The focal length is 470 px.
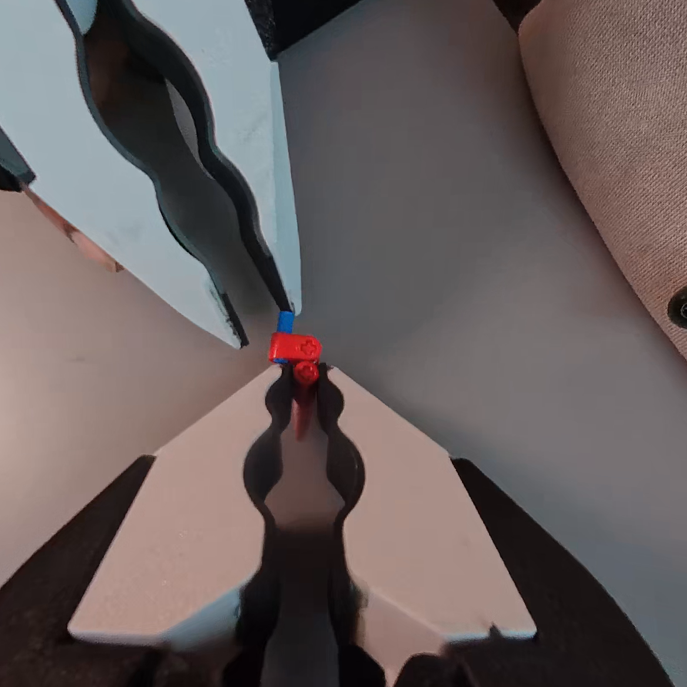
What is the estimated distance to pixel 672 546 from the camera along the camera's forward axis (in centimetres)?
13.9

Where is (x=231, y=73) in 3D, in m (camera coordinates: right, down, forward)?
(-0.028, -0.063, 0.124)

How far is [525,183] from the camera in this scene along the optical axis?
0.195 meters

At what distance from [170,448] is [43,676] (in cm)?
4.7

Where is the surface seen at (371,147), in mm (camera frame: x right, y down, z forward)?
(10, -74, 200)

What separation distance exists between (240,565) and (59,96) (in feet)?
0.355

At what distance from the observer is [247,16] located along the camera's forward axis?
0.410 ft

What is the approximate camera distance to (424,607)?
0.208 ft

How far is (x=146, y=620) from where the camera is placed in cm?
5.8

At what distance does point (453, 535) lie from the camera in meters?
0.077

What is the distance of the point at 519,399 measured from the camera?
15.7cm

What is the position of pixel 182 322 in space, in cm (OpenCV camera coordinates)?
(-5.7, -0.6, 16.4)

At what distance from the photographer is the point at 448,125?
20.6 centimetres

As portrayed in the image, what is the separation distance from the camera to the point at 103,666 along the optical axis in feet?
0.171

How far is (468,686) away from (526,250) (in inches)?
6.09
